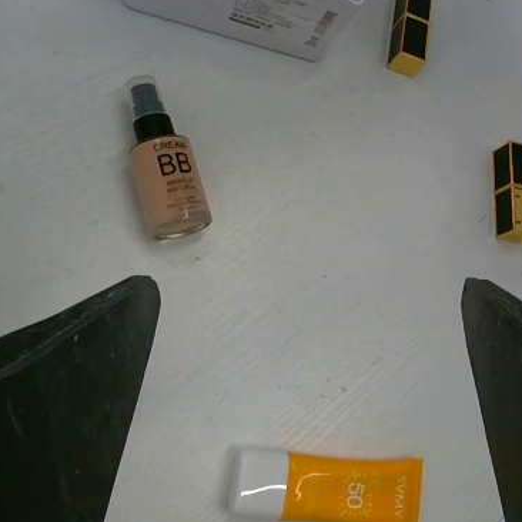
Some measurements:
Q: Would a person facing the camera need to reach to their right to get the beige bottle at 171,193?
A: yes
Q: Would the beige bottle at 171,193 have to move leftward in the picture to reach its centre?
A: no
